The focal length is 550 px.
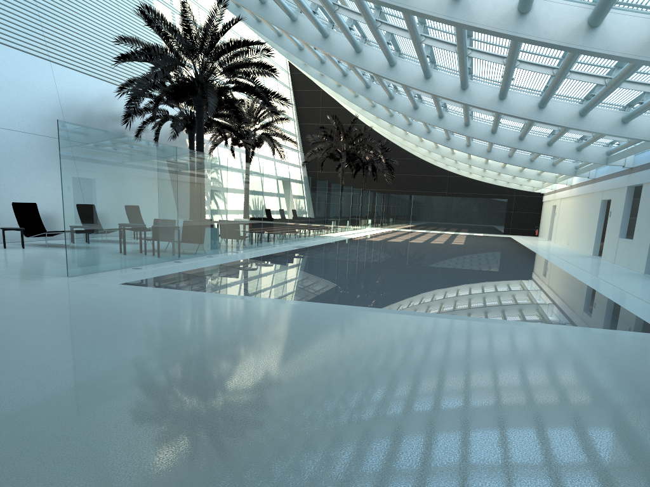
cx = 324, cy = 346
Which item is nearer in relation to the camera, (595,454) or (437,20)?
(595,454)

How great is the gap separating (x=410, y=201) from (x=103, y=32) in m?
26.6

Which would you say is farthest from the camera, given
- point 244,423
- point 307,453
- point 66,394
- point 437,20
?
point 437,20

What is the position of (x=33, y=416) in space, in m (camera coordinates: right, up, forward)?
(-1.94, -0.47, 3.68)

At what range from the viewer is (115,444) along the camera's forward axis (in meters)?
3.33

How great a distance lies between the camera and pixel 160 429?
11.7ft

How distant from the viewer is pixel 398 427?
382 centimetres

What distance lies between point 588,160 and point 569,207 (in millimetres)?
12293

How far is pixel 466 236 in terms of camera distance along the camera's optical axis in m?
38.0

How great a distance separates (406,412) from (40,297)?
614cm

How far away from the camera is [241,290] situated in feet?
31.9

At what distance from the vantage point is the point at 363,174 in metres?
35.3

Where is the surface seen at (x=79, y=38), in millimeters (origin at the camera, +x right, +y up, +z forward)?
(-8837, 11055, 19883)

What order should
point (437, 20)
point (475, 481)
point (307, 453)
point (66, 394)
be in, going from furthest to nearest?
point (437, 20) > point (66, 394) > point (307, 453) > point (475, 481)

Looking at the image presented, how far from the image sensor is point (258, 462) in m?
3.19

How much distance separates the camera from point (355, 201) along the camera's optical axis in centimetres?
3305

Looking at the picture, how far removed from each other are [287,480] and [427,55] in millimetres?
12119

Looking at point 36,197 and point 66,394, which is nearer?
point 66,394

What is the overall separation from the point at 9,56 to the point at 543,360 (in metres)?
18.4

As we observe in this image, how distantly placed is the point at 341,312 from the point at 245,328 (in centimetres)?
179

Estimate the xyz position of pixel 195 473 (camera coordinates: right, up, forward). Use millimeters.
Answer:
(-710, -696, 3029)

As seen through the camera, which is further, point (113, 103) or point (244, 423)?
point (113, 103)

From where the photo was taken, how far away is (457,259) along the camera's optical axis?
18.7 metres
